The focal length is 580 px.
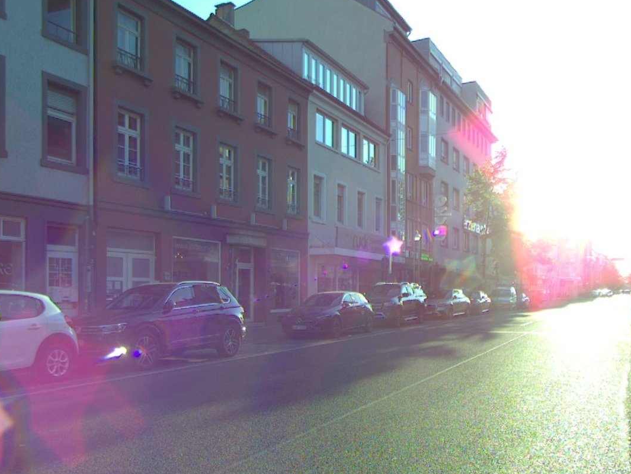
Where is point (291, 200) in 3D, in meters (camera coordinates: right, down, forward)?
(-1.06, -1.51, 25.46)

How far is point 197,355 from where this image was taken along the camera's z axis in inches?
496

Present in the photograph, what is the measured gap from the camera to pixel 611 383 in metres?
9.35

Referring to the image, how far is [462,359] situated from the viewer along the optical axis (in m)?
11.5

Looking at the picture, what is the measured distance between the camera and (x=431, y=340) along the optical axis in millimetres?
15482

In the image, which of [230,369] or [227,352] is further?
[227,352]

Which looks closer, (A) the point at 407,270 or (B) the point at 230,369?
(B) the point at 230,369

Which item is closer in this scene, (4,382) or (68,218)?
(4,382)

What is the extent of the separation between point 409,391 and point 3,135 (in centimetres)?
1090

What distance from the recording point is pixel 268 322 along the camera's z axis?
22.3m

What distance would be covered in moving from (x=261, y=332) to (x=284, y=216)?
674 cm

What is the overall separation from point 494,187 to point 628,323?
1906cm

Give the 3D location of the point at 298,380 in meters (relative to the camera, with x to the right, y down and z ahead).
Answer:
(-0.27, 2.14, 8.95)

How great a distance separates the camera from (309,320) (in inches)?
711

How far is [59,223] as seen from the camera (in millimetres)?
14708

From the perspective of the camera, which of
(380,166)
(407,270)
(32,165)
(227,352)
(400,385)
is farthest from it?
(407,270)

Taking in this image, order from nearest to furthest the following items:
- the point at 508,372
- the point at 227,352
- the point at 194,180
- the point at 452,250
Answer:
the point at 508,372
the point at 227,352
the point at 194,180
the point at 452,250

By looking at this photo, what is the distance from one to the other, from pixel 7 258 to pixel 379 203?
917 inches

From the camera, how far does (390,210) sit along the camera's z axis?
121 ft

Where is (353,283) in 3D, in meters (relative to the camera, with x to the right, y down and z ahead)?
(1.93, 2.31, 30.29)

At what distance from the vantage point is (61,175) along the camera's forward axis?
14.6m

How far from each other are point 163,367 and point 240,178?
12.1 meters

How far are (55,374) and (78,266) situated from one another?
141 inches
